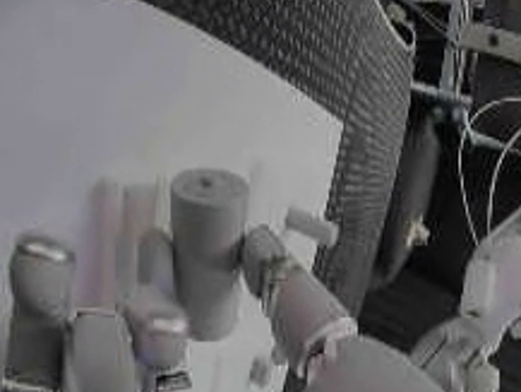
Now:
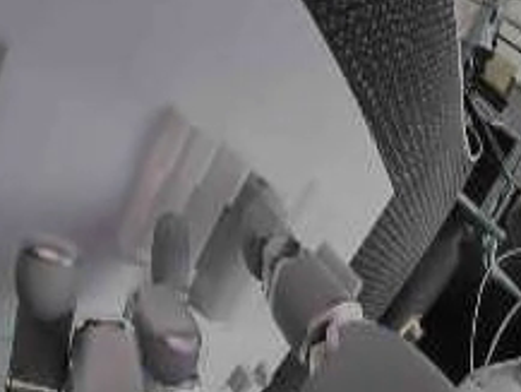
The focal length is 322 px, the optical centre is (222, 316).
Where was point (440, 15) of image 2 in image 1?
out of view
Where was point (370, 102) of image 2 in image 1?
[284, 60]
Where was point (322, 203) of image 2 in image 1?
[275, 174]
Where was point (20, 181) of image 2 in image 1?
[3, 310]
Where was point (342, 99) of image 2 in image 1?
[255, 76]
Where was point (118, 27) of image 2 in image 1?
[33, 143]
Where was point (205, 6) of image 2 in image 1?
[97, 79]
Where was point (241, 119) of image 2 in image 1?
[168, 150]
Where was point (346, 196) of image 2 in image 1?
[296, 154]
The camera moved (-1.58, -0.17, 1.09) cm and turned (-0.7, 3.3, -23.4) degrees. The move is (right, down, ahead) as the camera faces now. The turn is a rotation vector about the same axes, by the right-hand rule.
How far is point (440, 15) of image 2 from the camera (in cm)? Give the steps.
Same point in image 1: out of view, so can't triangulate
Depth ~ 18.4 cm
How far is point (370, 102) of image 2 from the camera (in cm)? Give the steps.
Same point in image 1: (284, 60)
Lens distortion: too large to triangulate
Depth ~ 20.1 cm
